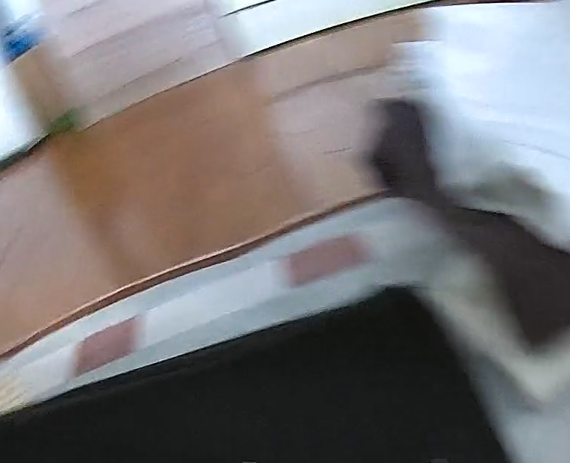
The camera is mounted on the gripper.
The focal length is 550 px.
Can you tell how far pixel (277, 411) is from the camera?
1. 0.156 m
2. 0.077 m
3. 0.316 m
3
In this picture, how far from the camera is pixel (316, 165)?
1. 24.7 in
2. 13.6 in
1
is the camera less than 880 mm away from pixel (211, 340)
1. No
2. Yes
2
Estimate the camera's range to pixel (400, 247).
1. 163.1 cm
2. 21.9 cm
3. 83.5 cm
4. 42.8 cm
4
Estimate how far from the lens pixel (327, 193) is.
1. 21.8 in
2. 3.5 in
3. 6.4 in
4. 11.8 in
1
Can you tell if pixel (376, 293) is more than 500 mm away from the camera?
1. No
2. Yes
1
